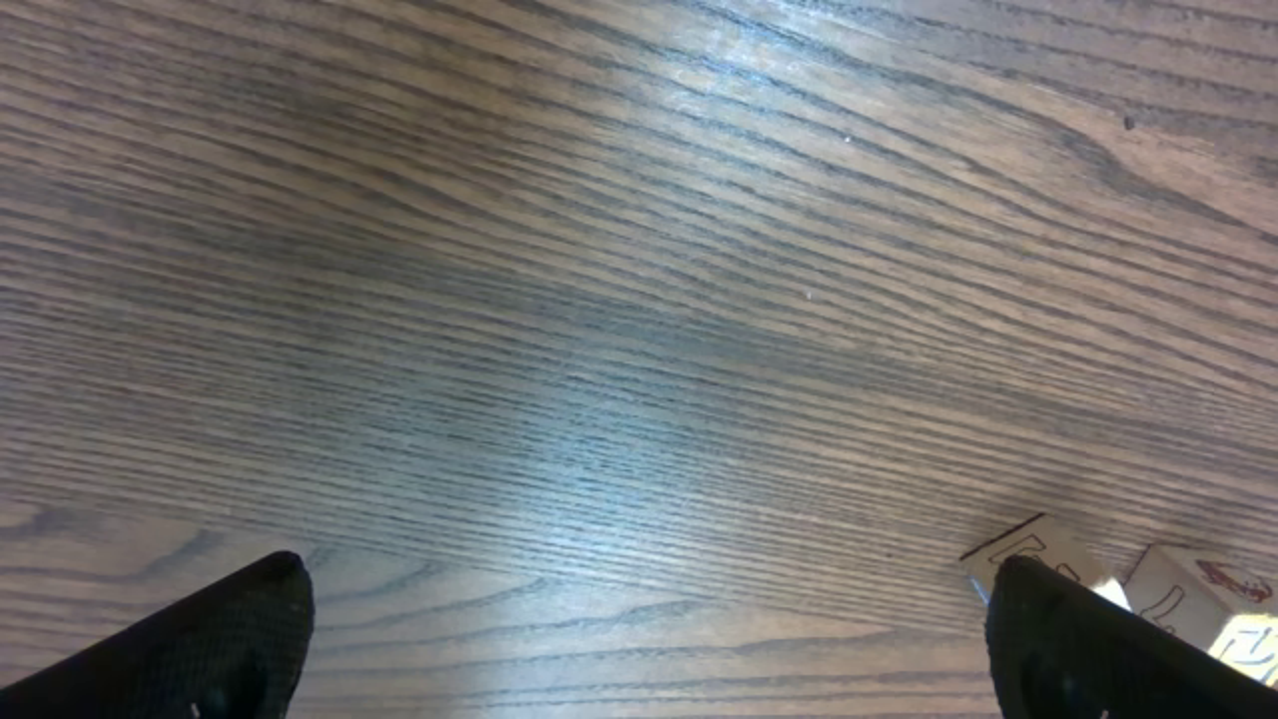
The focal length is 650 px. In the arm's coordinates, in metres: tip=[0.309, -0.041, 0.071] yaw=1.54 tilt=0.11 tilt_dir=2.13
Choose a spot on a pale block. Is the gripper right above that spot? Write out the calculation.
Pale block: pixel (1041, 540)
Going straight down, the gripper lands at: (612, 370)
Gap right in the picture: about 0.130 m
Gap up in the picture: about -0.058 m
Picture right, in the arm's axes = (cos(yaw), sin(yaw)) = (cos(1.54), sin(1.54)) = (0.031, 1.000)
Picture up, in the arm's axes = (-sin(yaw), cos(yaw)) = (-1.000, 0.031)
Move = gap right * picture right + gap up * picture up = 0.130 * (0.031, 1.000) + (-0.058) * (-1.000, 0.031) = (0.062, 0.128) m
New position = tip + move = (0.309, -0.041) + (0.062, 0.128) = (0.371, 0.087) m
Length of the move = sqrt(0.062^2 + 0.128^2) = 0.142 m
Lined up (within 0.02 m)? 0.142 >= 0.02, so no
